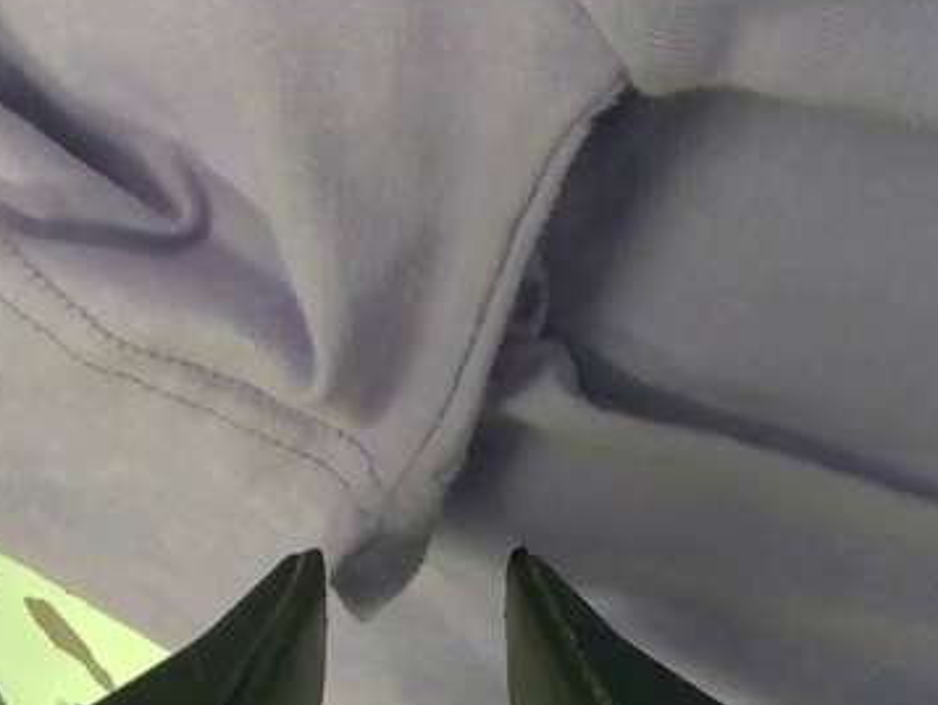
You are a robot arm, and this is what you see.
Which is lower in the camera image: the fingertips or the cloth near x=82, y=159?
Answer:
the fingertips
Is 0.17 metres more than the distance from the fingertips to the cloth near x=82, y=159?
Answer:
yes
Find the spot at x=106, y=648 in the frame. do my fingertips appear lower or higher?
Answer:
higher
